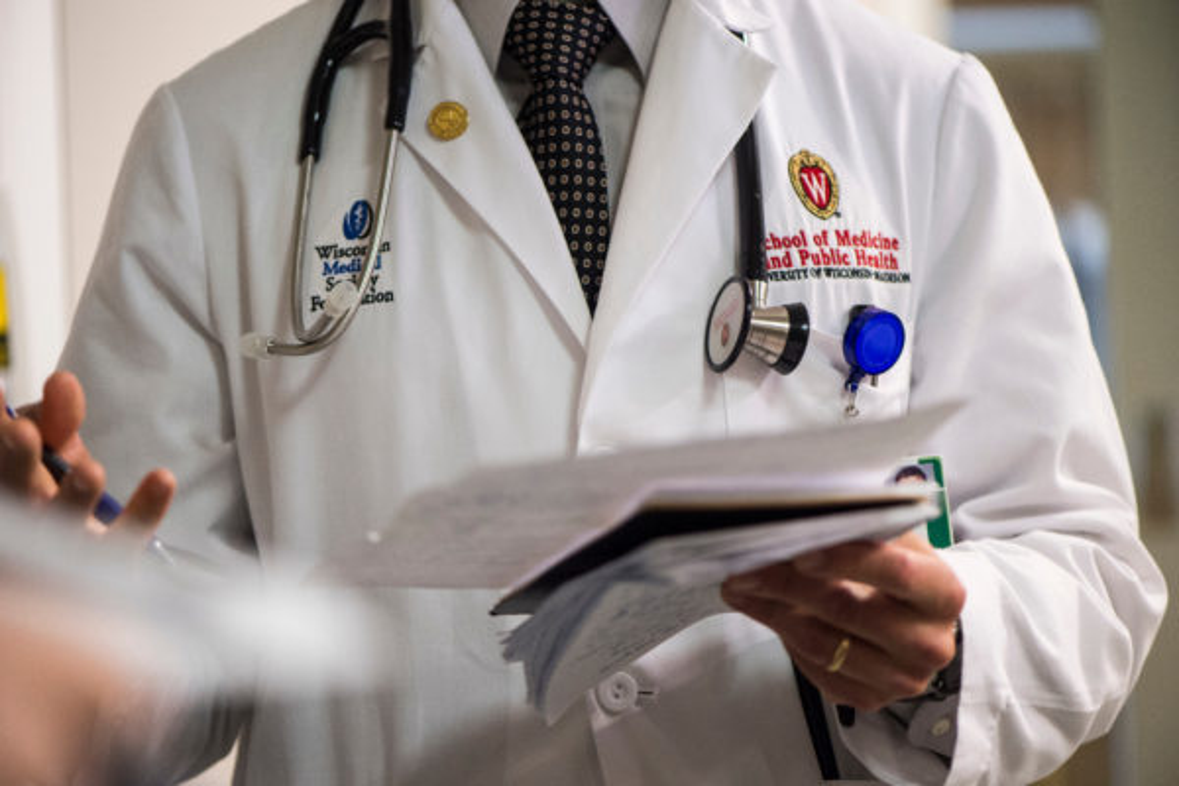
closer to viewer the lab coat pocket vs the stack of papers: the stack of papers
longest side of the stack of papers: 269 mm
